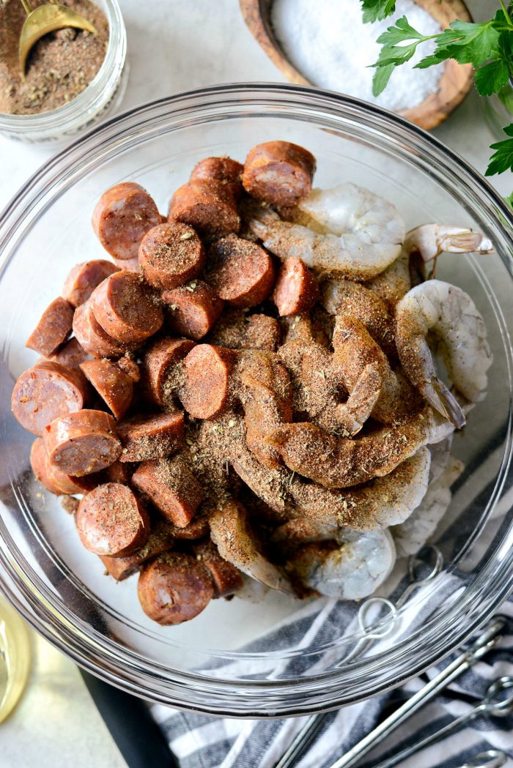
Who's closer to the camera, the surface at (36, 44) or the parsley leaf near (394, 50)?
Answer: the parsley leaf near (394, 50)
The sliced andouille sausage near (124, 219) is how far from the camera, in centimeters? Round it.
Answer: 43 cm
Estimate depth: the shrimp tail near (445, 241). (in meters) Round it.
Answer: 0.45 m
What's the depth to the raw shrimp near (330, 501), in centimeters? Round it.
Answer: 41 cm
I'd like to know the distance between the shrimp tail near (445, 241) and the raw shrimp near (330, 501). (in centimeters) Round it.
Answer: 12 cm
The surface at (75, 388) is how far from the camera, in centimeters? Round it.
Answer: 42 cm
